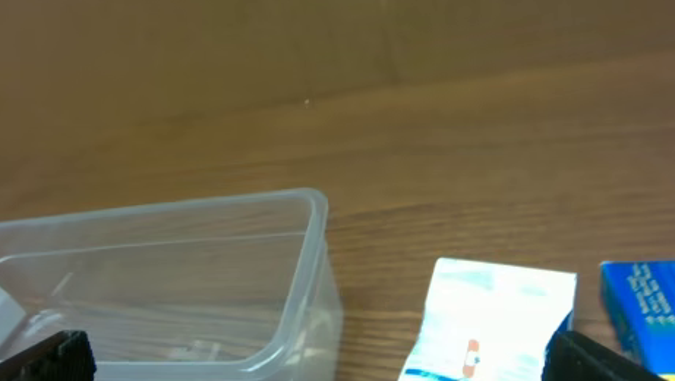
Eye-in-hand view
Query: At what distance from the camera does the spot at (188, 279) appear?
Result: ~36.8 centimetres
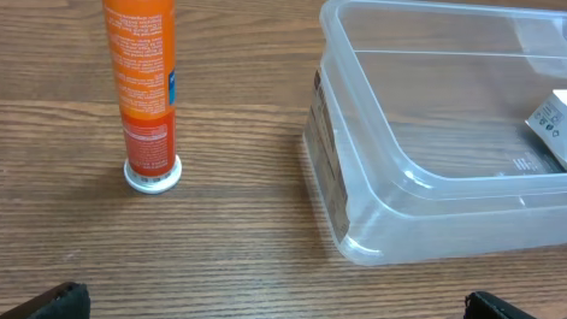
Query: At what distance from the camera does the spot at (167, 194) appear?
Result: ~23.5 centimetres
